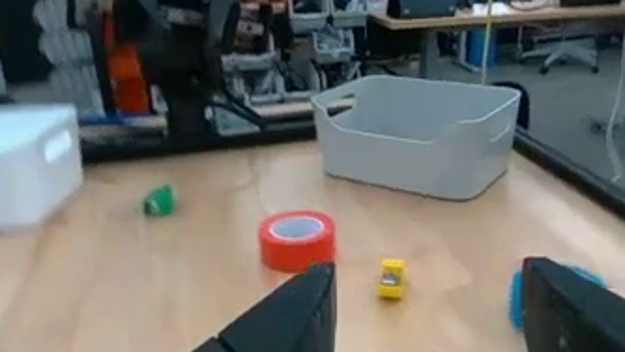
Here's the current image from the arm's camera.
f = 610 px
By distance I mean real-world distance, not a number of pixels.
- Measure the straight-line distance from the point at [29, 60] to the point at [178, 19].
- Roughly 4.459 metres
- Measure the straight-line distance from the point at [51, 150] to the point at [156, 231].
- Roughly 0.147 metres
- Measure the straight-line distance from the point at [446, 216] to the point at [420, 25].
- Roughly 1.939 metres
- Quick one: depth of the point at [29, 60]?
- Roughly 4.558 metres
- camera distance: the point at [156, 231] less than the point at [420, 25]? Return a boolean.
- True
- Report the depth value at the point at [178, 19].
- Roughly 0.584 metres
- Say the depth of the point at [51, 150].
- Roughly 0.617 metres
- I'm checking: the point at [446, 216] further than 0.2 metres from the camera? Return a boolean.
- True
